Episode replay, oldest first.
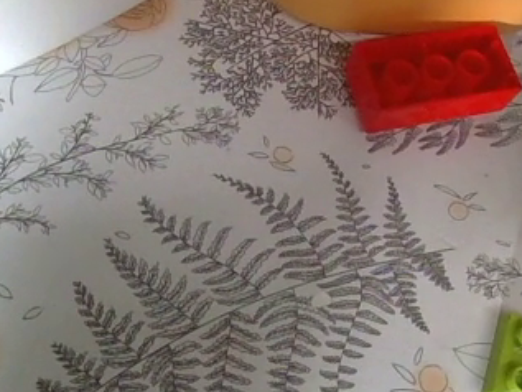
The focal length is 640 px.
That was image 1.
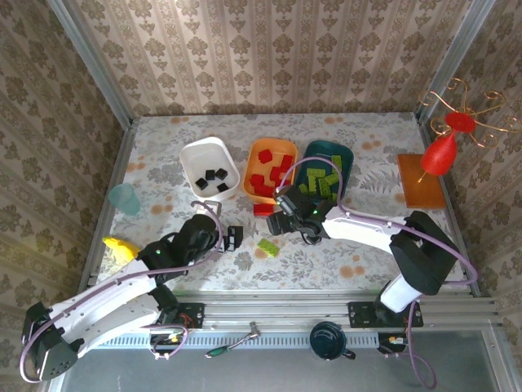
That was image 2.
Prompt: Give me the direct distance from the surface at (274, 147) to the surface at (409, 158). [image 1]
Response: 2.2 inches

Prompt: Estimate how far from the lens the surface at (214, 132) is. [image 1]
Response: 9.9 inches

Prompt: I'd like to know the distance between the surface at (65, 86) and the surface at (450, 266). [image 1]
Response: 6.5 inches

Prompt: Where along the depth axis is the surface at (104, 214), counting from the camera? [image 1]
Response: 9.2 inches

